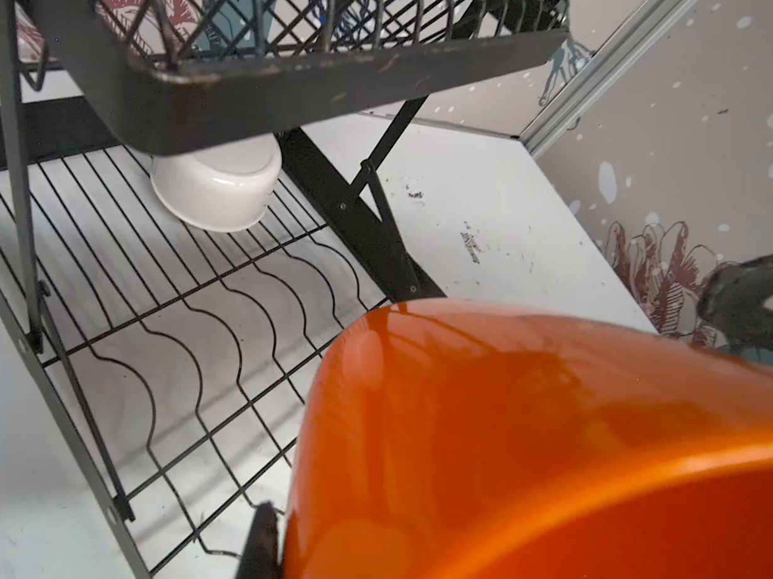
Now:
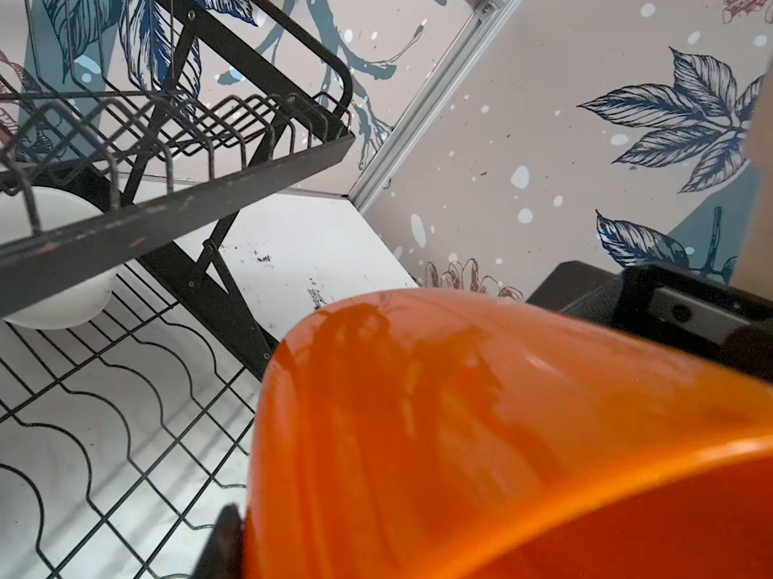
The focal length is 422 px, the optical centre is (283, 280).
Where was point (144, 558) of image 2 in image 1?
[281, 446]
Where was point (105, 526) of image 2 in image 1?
[250, 409]
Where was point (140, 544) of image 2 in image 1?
[278, 433]
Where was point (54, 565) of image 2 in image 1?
[208, 429]
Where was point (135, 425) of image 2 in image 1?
[281, 330]
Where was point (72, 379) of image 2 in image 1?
[230, 278]
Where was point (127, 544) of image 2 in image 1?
[268, 430]
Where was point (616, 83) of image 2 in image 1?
out of view
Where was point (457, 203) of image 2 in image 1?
[672, 150]
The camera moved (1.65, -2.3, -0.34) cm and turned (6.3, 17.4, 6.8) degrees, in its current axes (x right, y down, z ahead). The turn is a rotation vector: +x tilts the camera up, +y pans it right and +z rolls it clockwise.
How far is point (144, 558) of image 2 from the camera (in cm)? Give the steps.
Match in image 1: (281, 446)
Lens distortion: small, but non-square pixels can throw off triangulation
Estimated depth: about 26.7 cm
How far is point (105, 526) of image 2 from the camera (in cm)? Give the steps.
Match in image 1: (250, 409)
Lens distortion: small, but non-square pixels can throw off triangulation
Estimated depth: about 26.6 cm
